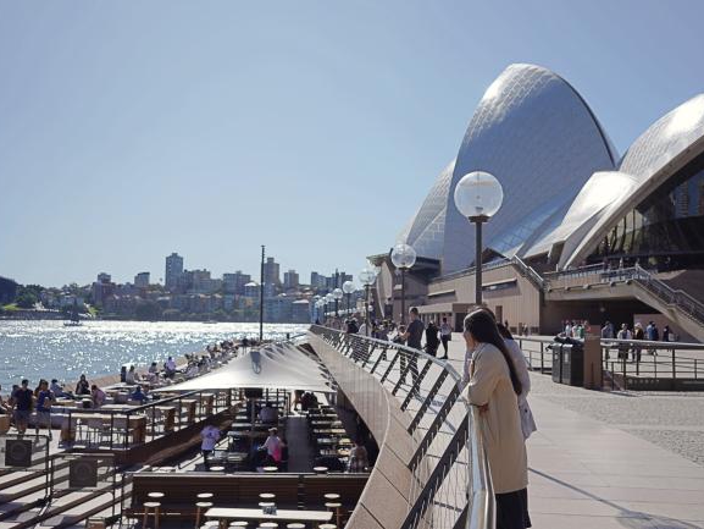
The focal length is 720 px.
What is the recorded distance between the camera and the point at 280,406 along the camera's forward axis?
2199 cm

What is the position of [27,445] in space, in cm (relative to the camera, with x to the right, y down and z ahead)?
(-513, 286, 1139)

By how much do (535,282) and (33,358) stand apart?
169 ft

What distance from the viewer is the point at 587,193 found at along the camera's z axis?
147ft

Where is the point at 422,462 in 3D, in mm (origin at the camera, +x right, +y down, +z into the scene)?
(528, 1475, 5413)

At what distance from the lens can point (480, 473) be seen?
234 cm

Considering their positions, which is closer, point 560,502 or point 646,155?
point 560,502

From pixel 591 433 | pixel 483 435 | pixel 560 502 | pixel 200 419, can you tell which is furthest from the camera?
pixel 200 419

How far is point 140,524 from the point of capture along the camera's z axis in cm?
935

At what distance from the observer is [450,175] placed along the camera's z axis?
67.6 m

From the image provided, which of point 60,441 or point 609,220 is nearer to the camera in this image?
point 60,441

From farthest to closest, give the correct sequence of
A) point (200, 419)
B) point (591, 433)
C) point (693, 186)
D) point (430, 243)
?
point (430, 243)
point (693, 186)
point (200, 419)
point (591, 433)

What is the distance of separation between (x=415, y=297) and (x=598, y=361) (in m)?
56.9

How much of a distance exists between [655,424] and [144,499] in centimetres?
676

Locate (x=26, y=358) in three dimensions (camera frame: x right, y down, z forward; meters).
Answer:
(-31.17, 8.99, 68.92)

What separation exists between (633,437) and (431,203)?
214ft

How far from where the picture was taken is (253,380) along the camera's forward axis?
1201 cm

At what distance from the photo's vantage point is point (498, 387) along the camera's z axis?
11.9 feet

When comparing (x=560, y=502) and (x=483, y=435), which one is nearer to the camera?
(x=483, y=435)

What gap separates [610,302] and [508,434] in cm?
3648

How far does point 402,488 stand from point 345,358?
9.93 m

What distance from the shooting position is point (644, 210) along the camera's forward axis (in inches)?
1491

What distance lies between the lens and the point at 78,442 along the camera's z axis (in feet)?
47.6
